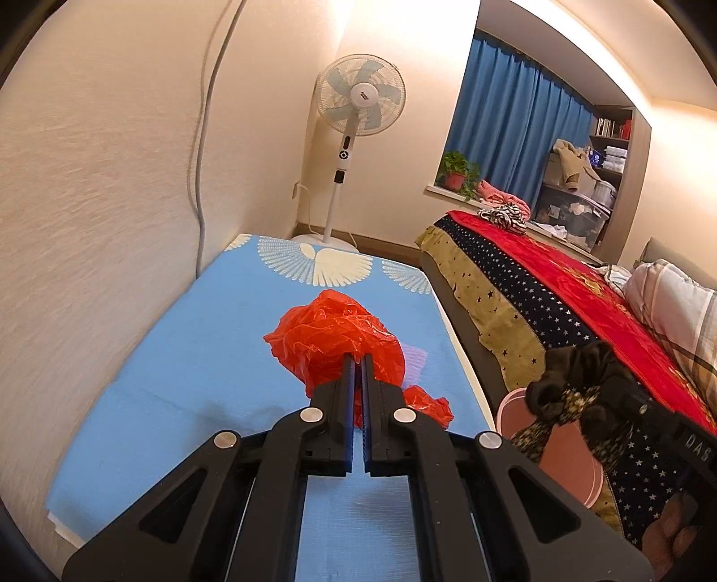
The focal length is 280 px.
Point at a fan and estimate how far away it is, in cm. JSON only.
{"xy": [359, 96], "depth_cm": 102.0}
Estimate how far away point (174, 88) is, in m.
0.200
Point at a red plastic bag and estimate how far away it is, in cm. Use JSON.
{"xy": [312, 338], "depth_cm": 13.1}
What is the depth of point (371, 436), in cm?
7.6
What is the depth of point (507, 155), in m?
2.017
